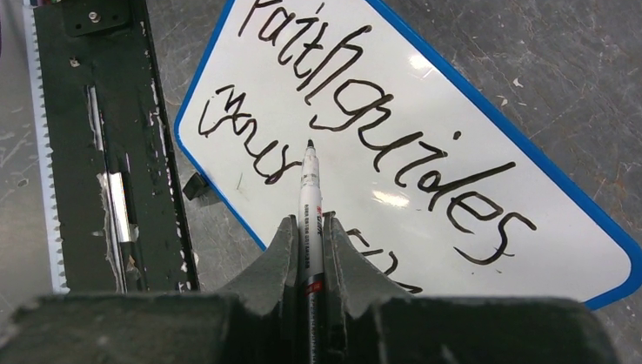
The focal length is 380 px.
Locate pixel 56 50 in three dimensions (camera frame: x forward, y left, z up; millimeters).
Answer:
(396, 283, 141)

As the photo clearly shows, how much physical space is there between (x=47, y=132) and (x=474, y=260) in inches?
16.31

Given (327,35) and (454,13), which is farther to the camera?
(454,13)

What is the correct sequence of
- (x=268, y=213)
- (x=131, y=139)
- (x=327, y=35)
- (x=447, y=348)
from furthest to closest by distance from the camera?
(x=131, y=139), (x=268, y=213), (x=327, y=35), (x=447, y=348)

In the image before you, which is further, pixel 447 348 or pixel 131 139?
pixel 131 139

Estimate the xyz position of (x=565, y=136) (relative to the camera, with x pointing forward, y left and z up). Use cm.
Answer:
(36.4, -23.7, 4.4)

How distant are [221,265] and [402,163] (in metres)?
0.20

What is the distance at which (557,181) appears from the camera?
0.635ft

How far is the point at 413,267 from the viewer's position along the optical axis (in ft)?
0.83

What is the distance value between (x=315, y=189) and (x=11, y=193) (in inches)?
14.48

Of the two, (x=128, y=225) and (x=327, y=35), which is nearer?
(x=327, y=35)

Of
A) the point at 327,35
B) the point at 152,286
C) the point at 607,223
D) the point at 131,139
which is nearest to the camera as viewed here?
the point at 607,223

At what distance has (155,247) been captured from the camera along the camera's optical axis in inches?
13.99

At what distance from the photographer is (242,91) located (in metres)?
0.29

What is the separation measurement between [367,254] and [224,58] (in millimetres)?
184

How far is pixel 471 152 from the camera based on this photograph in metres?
0.21

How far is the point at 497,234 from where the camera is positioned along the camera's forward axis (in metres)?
0.22

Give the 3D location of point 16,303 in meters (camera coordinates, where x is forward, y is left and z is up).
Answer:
(0.347, 0.286, -0.114)

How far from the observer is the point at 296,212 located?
295 millimetres

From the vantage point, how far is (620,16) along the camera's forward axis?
15.22 inches

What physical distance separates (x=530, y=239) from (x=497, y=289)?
3.9 centimetres

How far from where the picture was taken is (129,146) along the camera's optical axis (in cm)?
37.6

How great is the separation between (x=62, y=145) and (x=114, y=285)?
0.15 meters
